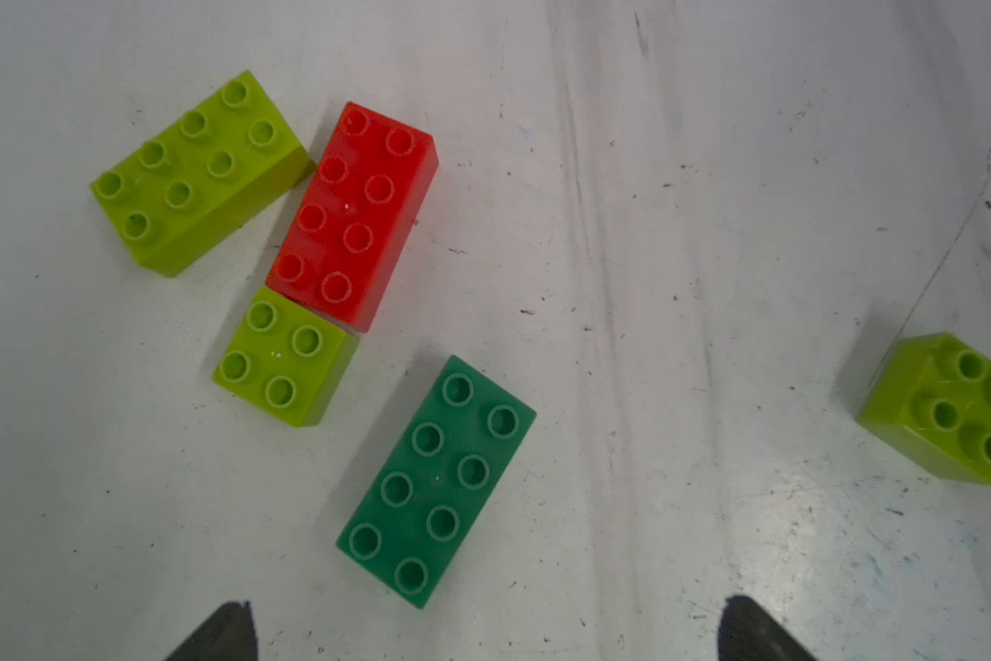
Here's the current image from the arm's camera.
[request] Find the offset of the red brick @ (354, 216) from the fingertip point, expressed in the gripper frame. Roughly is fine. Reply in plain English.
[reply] 0.04 m left, 0.04 m up and 0.10 m forward to reach the red brick @ (354, 216).
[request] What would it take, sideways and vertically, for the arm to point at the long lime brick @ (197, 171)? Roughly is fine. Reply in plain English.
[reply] Translate 0.09 m left and 0.05 m up.
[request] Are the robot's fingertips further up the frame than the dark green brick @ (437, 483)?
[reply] No.
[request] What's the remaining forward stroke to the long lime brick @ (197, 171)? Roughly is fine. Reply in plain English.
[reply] 0.11 m more.
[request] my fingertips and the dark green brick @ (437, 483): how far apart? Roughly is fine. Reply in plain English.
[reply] Around 0.06 m, I'd say.
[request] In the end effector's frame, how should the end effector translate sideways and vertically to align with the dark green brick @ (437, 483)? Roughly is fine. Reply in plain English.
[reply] To line the gripper up with the dark green brick @ (437, 483) in its own frame, it should move 0.01 m left and 0.02 m down.
